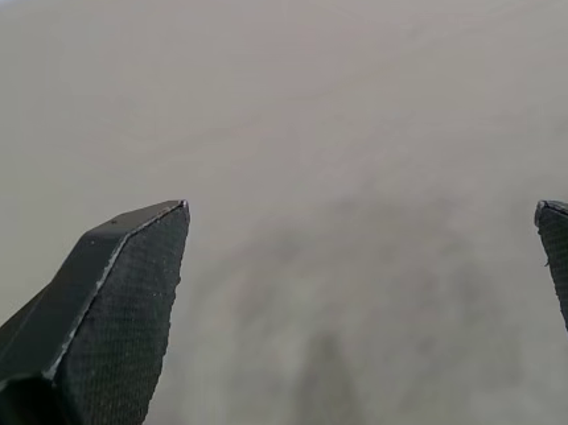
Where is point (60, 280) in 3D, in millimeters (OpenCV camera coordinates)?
(-30, 9, 72)

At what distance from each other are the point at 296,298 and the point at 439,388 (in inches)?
2.55

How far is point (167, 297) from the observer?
9.6cm

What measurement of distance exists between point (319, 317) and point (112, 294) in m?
0.140

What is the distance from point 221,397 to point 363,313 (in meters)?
0.060

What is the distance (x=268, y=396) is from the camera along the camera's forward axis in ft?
0.621

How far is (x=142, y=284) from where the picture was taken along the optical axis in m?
0.084

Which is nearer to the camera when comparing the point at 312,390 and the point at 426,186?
the point at 312,390

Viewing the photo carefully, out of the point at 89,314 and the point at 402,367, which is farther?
the point at 402,367

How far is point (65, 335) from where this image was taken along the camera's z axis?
63 millimetres

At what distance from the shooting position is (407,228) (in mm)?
221

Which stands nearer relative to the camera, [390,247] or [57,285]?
[57,285]

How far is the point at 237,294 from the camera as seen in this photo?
0.728 feet

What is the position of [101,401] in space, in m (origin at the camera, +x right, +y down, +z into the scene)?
(-0.023, 0.024, 0.069)

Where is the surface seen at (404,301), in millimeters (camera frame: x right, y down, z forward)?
(46, 34, 200)

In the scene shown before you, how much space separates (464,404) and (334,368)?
45mm

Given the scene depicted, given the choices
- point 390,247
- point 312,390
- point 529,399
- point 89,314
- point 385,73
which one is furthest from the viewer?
point 385,73

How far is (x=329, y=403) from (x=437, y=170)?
0.380 feet

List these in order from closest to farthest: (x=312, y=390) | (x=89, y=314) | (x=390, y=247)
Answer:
(x=89, y=314) → (x=312, y=390) → (x=390, y=247)

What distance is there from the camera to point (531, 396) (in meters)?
0.164

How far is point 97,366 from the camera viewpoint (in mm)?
68

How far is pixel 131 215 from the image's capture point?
9.7cm

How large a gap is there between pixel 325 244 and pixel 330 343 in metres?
0.046
